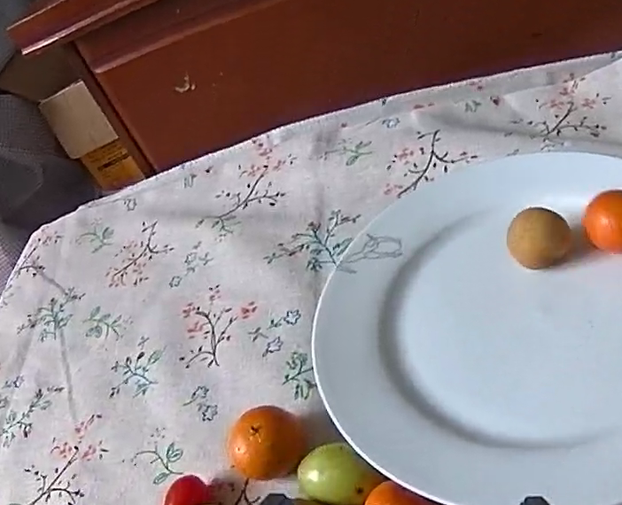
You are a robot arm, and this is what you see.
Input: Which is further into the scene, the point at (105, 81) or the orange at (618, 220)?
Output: My answer is the point at (105, 81).
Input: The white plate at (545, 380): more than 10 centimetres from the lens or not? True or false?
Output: True
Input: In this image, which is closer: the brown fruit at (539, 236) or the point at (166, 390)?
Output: Going with the brown fruit at (539, 236).
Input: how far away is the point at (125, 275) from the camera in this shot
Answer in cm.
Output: That's 44.0 centimetres.
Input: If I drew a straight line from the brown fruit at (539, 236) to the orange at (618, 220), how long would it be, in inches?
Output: approx 1.5 inches
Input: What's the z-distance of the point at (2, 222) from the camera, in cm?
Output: 61.6 centimetres, roughly.
